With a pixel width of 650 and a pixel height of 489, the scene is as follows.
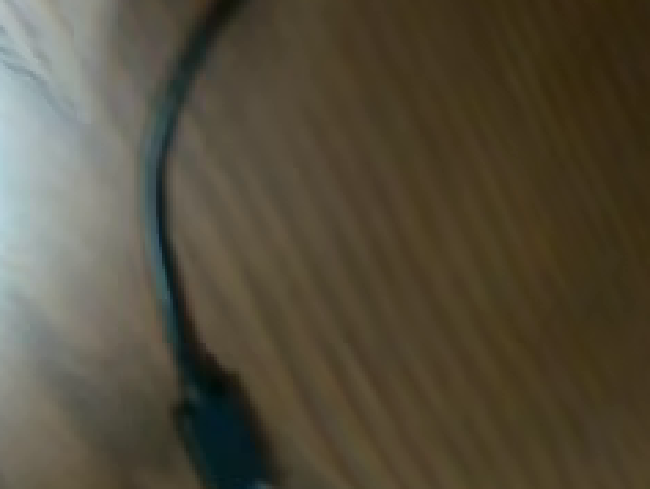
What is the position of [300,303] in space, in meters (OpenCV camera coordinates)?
(-0.006, 0.013, 0.206)

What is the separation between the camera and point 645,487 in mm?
245

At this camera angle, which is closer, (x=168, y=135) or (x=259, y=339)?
(x=168, y=135)

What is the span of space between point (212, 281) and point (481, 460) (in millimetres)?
85

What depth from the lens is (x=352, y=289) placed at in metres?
0.21

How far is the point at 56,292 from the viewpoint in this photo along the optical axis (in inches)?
7.63

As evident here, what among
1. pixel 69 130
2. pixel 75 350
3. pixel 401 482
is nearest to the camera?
pixel 69 130

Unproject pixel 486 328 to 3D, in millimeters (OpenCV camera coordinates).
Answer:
(36, 20, 217)

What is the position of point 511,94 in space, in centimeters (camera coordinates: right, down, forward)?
(3.6, -3.0, 19.5)

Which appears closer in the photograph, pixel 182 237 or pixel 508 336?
pixel 182 237

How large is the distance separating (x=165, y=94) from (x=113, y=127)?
13 millimetres

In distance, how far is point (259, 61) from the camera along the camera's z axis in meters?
0.18

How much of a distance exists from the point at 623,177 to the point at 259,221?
0.253 feet

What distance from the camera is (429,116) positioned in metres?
0.19

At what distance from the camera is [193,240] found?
0.20 meters

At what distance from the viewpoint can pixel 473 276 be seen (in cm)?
21.1

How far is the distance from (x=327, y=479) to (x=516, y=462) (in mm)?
47

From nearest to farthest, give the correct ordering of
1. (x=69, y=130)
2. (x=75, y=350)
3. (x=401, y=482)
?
(x=69, y=130) < (x=75, y=350) < (x=401, y=482)

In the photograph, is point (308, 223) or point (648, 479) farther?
point (648, 479)

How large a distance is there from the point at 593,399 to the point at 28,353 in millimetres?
136

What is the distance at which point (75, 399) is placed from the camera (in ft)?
0.68

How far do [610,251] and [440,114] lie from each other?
0.171ft

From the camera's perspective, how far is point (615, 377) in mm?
229
